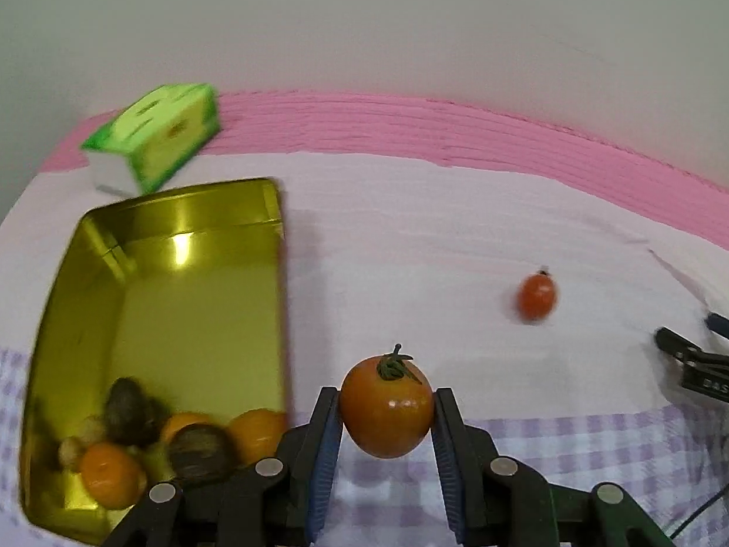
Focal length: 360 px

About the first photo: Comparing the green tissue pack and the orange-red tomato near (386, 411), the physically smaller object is the orange-red tomato.
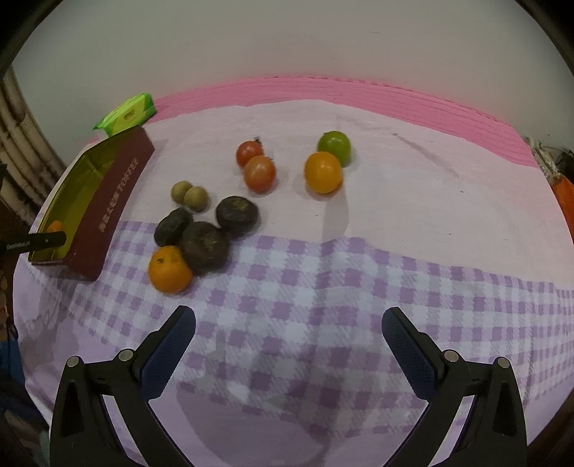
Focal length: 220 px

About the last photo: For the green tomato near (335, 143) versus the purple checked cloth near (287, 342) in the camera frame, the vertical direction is up.
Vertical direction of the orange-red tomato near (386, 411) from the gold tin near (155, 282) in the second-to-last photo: down
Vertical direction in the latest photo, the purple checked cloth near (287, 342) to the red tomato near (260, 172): up.
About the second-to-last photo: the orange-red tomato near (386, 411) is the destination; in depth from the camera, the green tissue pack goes closer
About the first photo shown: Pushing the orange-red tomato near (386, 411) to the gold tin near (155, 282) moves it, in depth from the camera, farther
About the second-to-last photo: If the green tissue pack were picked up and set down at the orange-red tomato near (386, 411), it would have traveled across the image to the right.
